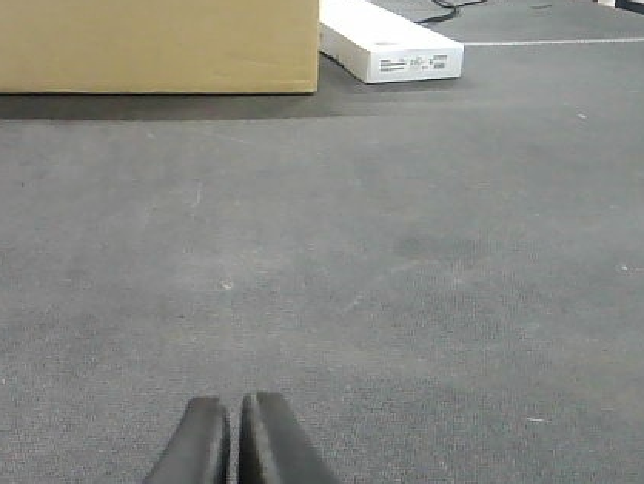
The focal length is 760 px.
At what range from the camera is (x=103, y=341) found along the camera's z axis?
442 mm

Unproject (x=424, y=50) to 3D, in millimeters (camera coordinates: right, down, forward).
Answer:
(138, -263, 1072)

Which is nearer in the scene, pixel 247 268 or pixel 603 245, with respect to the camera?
pixel 247 268

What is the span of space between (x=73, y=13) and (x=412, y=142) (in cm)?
45.6

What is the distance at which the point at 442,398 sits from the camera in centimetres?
40.7

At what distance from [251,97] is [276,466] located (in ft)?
3.031

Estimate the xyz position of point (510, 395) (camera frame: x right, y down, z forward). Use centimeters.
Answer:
(9.8, 8.1, 41.3)

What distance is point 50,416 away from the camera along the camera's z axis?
37.6 centimetres

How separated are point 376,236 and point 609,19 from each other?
1.213 meters

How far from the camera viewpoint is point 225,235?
59.0 cm

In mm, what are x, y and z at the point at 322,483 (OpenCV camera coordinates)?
(0, 29, 91)

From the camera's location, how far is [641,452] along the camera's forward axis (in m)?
0.377

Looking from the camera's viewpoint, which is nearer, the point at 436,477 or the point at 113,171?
the point at 436,477

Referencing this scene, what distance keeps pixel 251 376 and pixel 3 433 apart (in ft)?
0.432

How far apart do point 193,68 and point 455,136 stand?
353mm

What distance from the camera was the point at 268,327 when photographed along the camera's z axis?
0.465 m

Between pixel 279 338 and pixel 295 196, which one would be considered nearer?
pixel 279 338

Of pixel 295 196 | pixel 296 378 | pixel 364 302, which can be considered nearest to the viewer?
pixel 296 378

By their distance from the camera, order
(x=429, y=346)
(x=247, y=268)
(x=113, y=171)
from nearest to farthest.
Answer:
(x=429, y=346), (x=247, y=268), (x=113, y=171)

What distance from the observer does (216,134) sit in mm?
839

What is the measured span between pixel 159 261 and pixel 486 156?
37.8 centimetres

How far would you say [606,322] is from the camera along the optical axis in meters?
0.487

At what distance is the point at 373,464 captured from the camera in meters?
0.357
